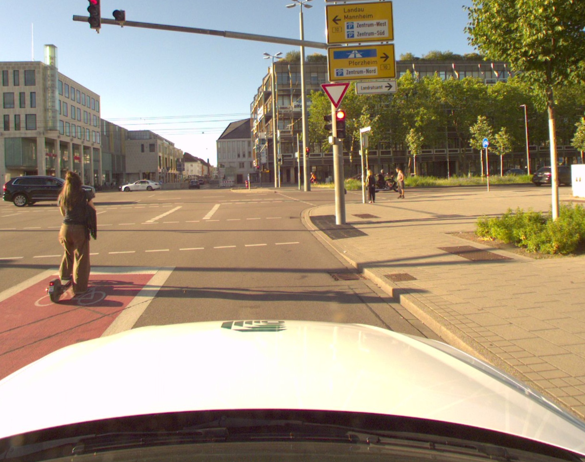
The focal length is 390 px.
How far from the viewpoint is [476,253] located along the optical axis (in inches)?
276

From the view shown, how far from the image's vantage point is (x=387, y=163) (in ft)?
225

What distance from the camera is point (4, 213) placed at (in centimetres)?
1687

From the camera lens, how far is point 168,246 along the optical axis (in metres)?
8.17

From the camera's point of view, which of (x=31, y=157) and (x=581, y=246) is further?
(x=31, y=157)

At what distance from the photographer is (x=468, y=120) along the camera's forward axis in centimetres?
5770

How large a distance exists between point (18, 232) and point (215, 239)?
6.04 meters

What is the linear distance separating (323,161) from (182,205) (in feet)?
162

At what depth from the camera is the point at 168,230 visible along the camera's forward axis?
10.7m

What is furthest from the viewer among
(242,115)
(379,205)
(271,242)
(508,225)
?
(242,115)

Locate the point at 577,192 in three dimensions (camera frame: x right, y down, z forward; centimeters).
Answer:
(1178, -172, 1769)

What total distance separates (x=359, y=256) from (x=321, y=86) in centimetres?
597

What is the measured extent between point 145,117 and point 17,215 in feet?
59.0

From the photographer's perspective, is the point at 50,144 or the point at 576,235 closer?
the point at 576,235

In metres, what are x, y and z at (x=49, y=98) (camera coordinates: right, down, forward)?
(-38.86, -20.61, 55.64)

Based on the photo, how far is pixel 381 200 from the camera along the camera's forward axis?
2071 centimetres

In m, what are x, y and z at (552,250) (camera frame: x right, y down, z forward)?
(4.12, 0.25, 6.88)

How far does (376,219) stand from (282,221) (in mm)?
2893

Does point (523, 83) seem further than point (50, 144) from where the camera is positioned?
No

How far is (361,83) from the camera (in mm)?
10920

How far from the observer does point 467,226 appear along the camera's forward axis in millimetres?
9947

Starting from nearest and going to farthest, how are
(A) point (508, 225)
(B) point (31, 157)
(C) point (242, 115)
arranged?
(A) point (508, 225) < (C) point (242, 115) < (B) point (31, 157)

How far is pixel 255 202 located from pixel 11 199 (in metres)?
13.8
